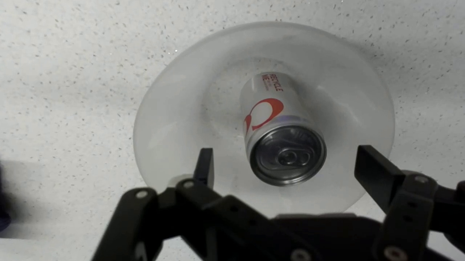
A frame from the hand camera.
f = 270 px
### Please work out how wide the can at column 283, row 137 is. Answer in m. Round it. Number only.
0.05

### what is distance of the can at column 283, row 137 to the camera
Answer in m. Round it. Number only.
0.18

